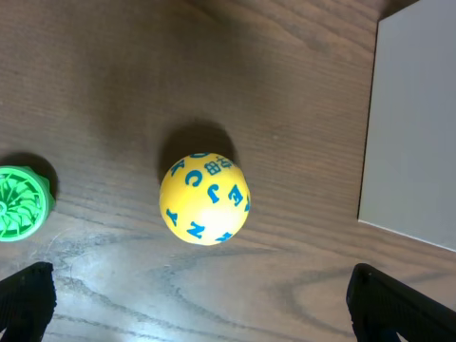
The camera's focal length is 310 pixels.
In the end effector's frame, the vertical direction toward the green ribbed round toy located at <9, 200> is down.
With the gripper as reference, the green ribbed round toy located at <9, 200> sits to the left.
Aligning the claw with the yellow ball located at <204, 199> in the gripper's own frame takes 0.6 centimeters right and 2.9 centimeters down.
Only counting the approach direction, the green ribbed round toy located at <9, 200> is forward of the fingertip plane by 10.4 centimeters.
